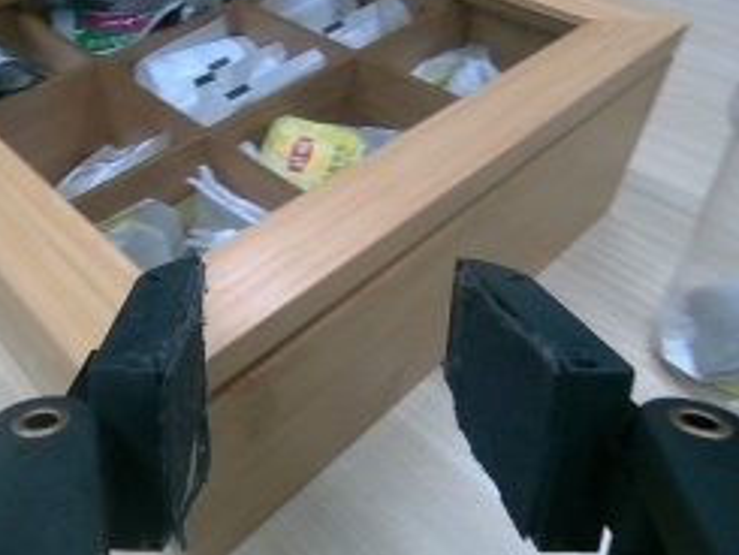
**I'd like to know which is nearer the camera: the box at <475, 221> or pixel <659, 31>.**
the box at <475, 221>

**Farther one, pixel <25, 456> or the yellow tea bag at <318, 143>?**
the yellow tea bag at <318, 143>

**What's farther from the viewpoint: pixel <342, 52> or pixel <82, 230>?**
pixel <342, 52>

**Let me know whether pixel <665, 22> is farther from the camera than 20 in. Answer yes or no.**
no

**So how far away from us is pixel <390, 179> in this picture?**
6.6 in

